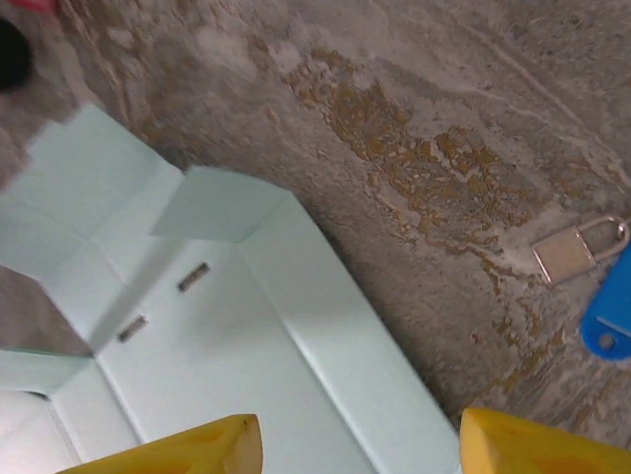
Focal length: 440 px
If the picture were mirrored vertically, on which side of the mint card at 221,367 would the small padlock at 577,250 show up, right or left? Right.
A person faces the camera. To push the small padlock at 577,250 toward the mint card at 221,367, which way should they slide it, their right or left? Right.
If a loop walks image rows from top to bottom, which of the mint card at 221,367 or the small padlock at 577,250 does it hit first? The small padlock.
